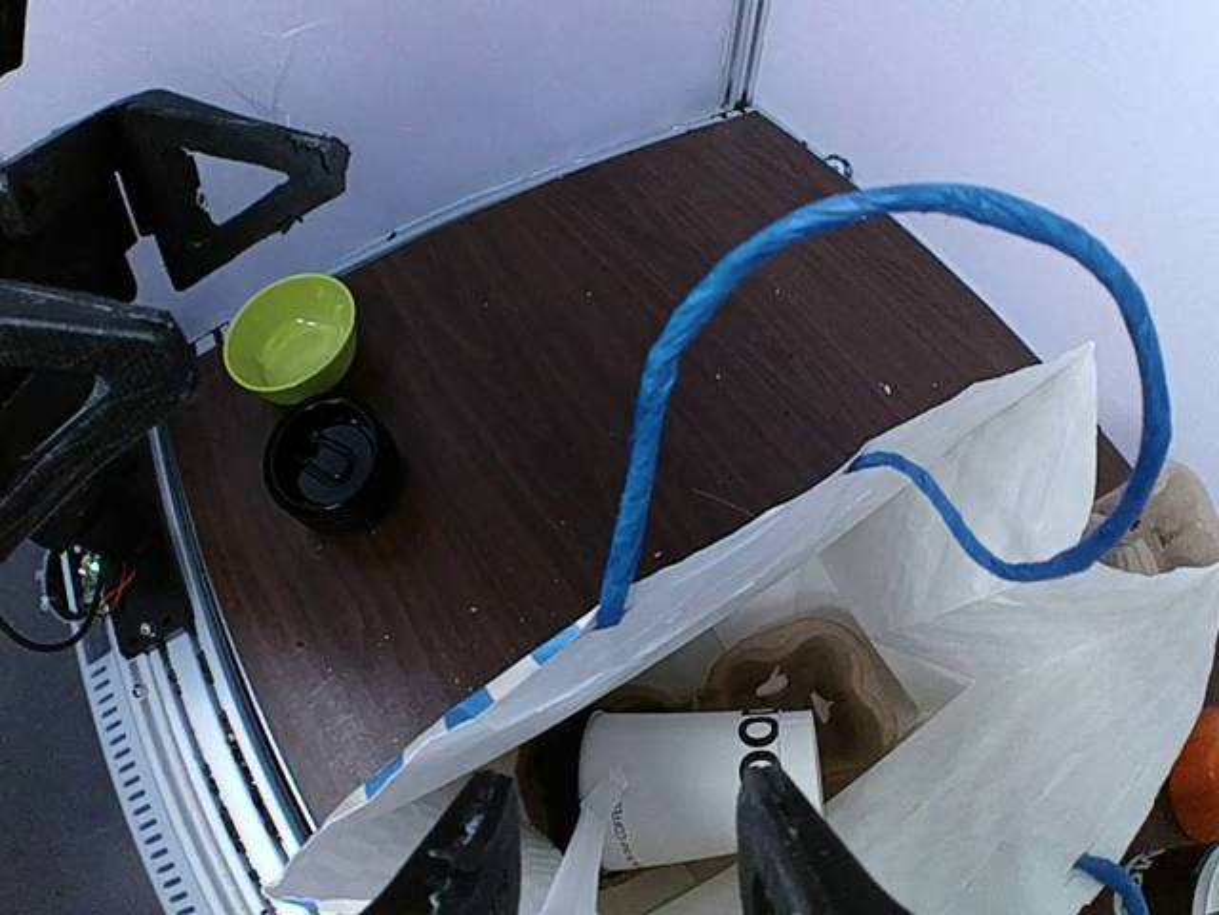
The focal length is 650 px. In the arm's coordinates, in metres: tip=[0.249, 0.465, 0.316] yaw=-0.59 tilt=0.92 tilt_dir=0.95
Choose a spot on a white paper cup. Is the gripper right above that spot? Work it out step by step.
White paper cup: pixel (684, 778)
Spot straight below the gripper: (610, 790)
Gap right in the picture ≈ 0.032 m
Gap up in the picture ≈ 0.005 m
Picture right, in the arm's axes = (cos(yaw), sin(yaw)) = (cos(-0.59), sin(-0.59)) = (0.831, -0.556)
Picture up, in the arm's axes = (-sin(yaw), cos(yaw)) = (0.556, 0.831)
Move = gap right * picture right + gap up * picture up = 0.032 * (0.831, -0.556) + 0.005 * (0.556, 0.831) = (0.029, -0.014) m
Goal = tip + move = (0.249, 0.465) + (0.029, -0.014) = (0.278, 0.451) m
Length of the move = sqrt(0.029^2 + (-0.014)^2) = 0.032 m
Lined up (within 0.02 m)? 0.032 >= 0.02, so no
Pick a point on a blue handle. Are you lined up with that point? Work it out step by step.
Blue handle: pixel (656, 403)
Spot straight below the gripper: (610, 790)
Gap right in the picture ≈ 0.004 m
Gap up in the picture ≈ 0.057 m
Picture right, in the arm's axes = (cos(yaw), sin(yaw)) = (cos(-0.59), sin(-0.59)) = (0.831, -0.556)
Picture up, in the arm's axes = (-sin(yaw), cos(yaw)) = (0.556, 0.831)
Move = gap right * picture right + gap up * picture up = 0.004 * (0.831, -0.556) + 0.057 * (0.556, 0.831) = (0.035, 0.045) m
Goal = tip + move = (0.249, 0.465) + (0.035, 0.045) = (0.284, 0.510) m
Length of the move = sqrt(0.035^2 + 0.045^2) = 0.057 m
Lined up (within 0.02 m)? 0.057 >= 0.02, so no
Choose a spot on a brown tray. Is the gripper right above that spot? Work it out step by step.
Brown tray: pixel (810, 692)
Spot straight below the gripper: (610, 790)
Gap right in the picture ≈ 0.131 m
Gap up in the picture ≈ 0.055 m
Picture right, in the arm's axes = (cos(yaw), sin(yaw)) = (cos(-0.59), sin(-0.59)) = (0.831, -0.556)
Picture up, in the arm's axes = (-sin(yaw), cos(yaw)) = (0.556, 0.831)
Move = gap right * picture right + gap up * picture up = 0.131 * (0.831, -0.556) + 0.055 * (0.556, 0.831) = (0.139, -0.027) m
Goal = tip + move = (0.249, 0.465) + (0.139, -0.027) = (0.388, 0.438) m
Length of the move = sqrt(0.139^2 + (-0.027)^2) = 0.142 m
Lined up (within 0.02 m)? 0.142 >= 0.02, so no
